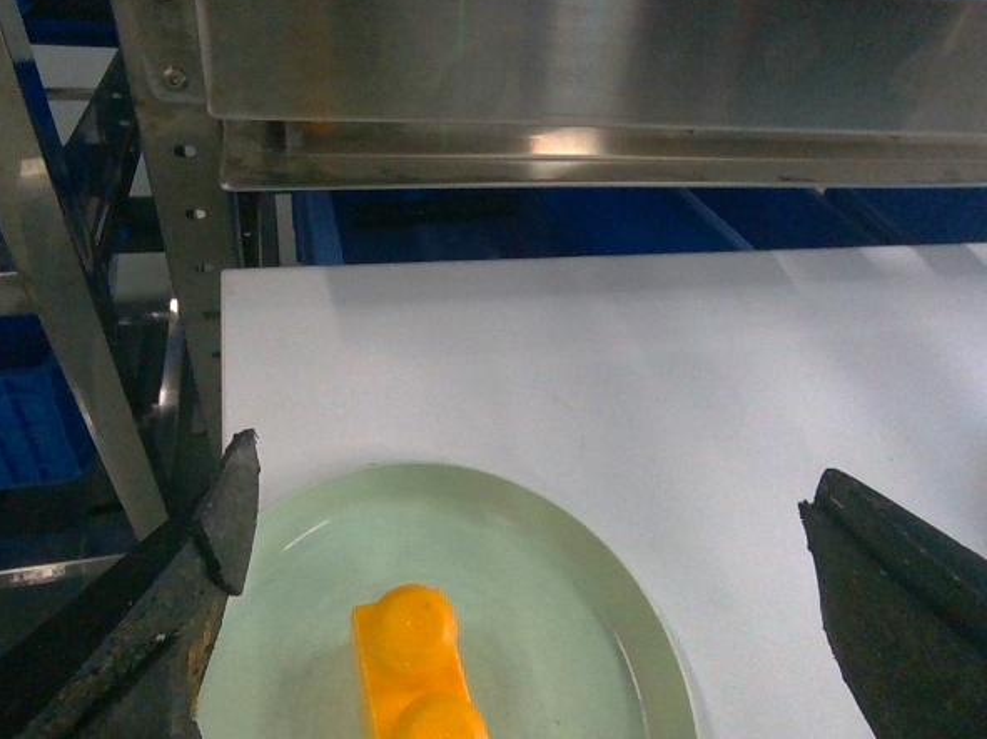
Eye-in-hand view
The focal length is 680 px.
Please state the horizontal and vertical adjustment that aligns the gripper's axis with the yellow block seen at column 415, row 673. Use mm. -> 25 millimeters to the left / 107 millimeters down.
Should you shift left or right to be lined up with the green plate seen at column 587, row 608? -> Right.
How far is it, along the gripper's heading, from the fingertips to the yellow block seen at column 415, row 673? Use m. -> 0.045 meters.
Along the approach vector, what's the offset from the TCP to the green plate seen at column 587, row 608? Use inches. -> 4.0 inches.
